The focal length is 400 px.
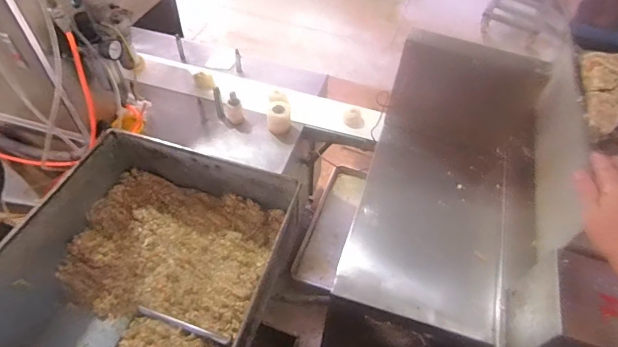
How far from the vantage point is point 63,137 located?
1.087 metres

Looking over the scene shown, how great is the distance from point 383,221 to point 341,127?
1.832 feet

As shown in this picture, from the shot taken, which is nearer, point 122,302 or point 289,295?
point 122,302

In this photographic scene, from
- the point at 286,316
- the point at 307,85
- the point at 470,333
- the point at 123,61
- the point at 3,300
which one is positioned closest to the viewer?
the point at 470,333

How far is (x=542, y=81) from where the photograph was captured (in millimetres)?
711

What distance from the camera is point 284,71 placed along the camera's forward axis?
1419 millimetres

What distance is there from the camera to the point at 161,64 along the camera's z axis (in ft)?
4.550

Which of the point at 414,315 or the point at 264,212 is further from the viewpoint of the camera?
the point at 264,212

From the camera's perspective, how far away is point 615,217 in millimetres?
435

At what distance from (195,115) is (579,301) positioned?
1.160m

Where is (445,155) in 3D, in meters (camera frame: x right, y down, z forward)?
(0.302, -0.041, 0.861)

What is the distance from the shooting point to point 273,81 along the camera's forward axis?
1.439m

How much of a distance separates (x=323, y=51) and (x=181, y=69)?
58.72 inches

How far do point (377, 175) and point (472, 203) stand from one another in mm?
202

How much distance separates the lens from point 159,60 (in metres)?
1.412

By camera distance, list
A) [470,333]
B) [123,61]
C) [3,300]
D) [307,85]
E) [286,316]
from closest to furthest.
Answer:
[470,333] → [3,300] → [123,61] → [307,85] → [286,316]

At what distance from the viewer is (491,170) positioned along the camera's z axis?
88.6 cm

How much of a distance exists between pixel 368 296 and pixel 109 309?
541 mm

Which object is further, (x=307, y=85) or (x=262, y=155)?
(x=307, y=85)

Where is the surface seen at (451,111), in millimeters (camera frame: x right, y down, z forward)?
(303, -133, 823)

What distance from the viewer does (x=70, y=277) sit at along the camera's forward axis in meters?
0.887

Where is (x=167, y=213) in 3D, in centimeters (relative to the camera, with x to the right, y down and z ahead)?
(-32.0, 9.0, 96.6)

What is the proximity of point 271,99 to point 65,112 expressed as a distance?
0.536m
